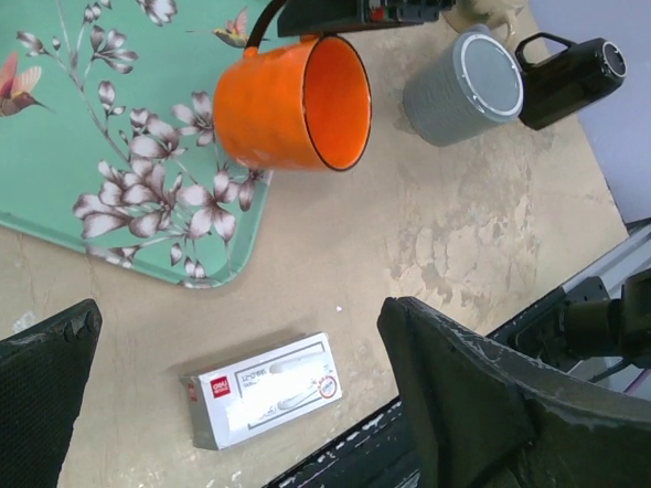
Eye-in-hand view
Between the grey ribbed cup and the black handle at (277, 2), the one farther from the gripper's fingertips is the grey ribbed cup.
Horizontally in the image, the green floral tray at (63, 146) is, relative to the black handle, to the left.
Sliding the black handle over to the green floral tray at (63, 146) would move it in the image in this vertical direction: down.
